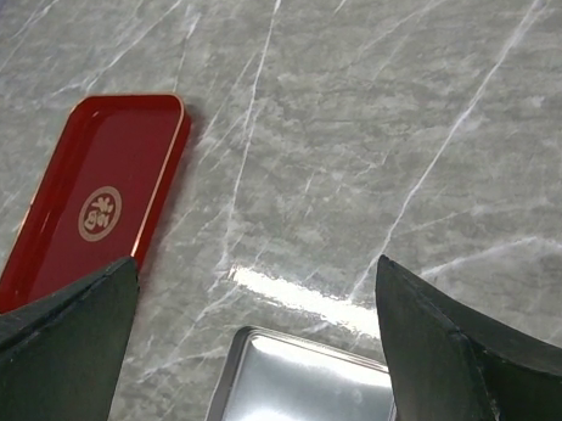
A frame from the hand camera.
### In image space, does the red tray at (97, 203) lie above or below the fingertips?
Above

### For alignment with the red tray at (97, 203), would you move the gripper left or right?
Left

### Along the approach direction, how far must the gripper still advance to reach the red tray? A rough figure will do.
Approximately 22 cm

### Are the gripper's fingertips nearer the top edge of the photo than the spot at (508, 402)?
Yes

